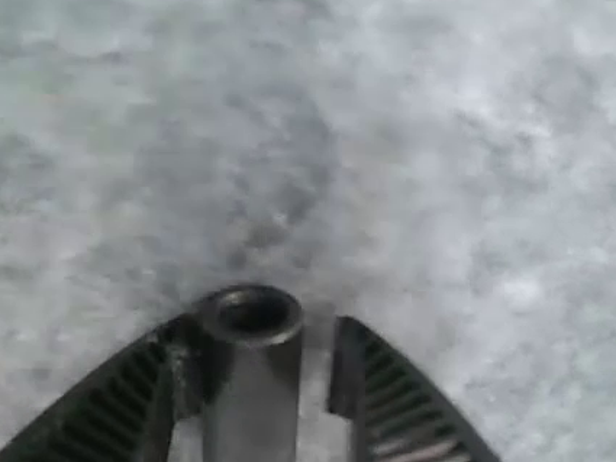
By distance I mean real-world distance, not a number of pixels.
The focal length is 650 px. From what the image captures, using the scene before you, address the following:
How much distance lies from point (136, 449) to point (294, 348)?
0.099ft

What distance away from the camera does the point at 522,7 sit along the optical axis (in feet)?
0.36

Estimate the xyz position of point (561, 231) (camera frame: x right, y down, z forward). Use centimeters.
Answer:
(5.0, 0.0, 13.5)

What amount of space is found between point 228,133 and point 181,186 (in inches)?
0.45

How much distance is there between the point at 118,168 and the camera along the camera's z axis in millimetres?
102

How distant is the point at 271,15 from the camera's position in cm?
9.9

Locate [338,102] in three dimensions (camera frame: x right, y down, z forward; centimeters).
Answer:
(0.5, -2.1, 10.8)

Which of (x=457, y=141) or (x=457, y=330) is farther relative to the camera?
(x=457, y=330)

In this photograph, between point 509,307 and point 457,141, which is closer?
point 457,141

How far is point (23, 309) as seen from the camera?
0.352ft

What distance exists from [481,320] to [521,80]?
0.165ft

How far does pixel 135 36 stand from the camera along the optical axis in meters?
0.10

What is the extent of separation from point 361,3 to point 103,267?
0.06m

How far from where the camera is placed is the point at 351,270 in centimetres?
12.3

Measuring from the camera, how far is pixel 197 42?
0.10 meters

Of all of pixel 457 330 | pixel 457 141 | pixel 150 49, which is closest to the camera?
pixel 150 49

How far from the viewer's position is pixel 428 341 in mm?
138
